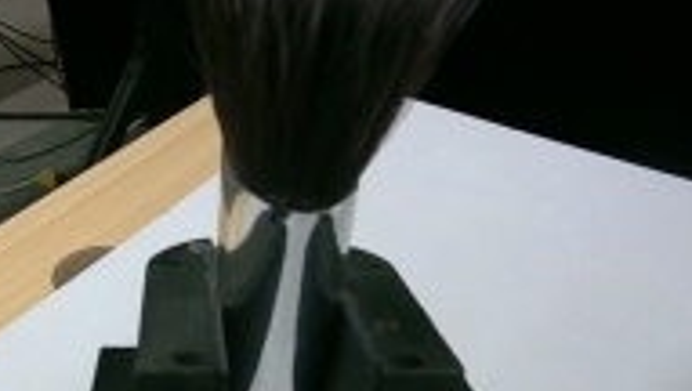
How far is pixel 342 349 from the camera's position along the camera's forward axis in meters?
0.089

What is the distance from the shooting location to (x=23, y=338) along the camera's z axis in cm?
36.7

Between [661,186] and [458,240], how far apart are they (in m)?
0.133

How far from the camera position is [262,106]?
74mm

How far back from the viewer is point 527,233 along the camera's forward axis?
45.6 cm

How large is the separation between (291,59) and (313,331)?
0.034 meters

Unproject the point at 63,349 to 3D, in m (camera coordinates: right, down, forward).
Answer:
(-0.137, 0.075, 0.363)

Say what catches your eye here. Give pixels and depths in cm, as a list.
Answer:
- makeup brush [284,255]: 8.4 cm

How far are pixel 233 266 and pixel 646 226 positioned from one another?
16.45 inches

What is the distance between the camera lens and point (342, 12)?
6.8 centimetres

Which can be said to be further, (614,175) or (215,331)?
(614,175)

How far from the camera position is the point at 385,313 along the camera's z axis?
3.52 inches

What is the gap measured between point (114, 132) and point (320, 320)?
1.480m

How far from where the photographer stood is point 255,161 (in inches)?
3.08

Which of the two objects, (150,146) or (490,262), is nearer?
(490,262)

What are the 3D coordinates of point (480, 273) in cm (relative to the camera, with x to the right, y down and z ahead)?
(6.7, 4.1, 42.8)

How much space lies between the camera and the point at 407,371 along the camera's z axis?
0.077m

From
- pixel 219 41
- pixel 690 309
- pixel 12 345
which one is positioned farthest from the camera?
pixel 690 309
